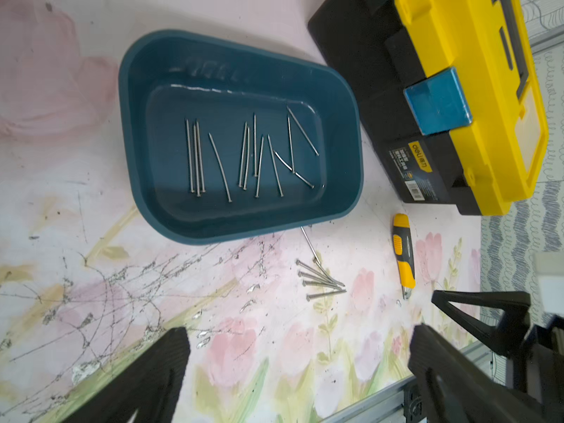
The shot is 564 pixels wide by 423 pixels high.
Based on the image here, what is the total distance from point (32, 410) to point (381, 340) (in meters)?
0.432

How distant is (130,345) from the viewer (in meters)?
0.239

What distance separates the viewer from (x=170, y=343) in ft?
0.293

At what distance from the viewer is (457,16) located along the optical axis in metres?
0.210

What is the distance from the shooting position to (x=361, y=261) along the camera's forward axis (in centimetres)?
38.6

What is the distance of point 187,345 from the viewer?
0.103m

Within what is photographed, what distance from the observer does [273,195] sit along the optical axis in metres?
0.304

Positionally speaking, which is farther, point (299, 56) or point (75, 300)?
point (299, 56)

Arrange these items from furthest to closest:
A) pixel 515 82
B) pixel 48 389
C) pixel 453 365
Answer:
1. pixel 515 82
2. pixel 48 389
3. pixel 453 365

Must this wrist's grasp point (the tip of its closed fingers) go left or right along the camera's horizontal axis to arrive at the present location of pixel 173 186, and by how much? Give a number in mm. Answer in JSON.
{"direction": "left", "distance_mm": 116}

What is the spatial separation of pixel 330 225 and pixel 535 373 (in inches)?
9.48

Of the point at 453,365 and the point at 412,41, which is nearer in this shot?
the point at 453,365

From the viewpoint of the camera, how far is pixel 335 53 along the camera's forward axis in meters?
0.321

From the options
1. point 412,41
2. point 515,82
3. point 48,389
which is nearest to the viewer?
point 48,389

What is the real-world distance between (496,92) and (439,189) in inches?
6.03

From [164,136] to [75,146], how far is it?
0.069 metres

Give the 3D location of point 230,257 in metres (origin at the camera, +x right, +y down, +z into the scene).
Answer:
(-0.059, 0.049, 0.283)

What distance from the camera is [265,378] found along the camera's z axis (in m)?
0.305

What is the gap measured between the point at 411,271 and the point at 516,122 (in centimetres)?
26.2

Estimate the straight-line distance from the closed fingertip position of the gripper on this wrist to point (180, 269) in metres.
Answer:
0.198

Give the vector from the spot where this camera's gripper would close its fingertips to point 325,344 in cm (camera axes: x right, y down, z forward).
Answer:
(5.9, 13.6, 25.6)

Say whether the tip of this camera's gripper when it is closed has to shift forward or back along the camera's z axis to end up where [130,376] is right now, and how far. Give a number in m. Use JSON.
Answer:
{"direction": "back", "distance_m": 0.022}

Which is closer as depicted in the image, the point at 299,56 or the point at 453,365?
the point at 453,365

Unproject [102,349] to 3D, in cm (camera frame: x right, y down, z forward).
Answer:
(-16.0, 11.6, 22.9)

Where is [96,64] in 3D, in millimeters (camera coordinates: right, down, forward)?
(-166, -124, 223)

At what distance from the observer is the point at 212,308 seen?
0.274 metres

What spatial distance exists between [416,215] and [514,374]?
0.988ft
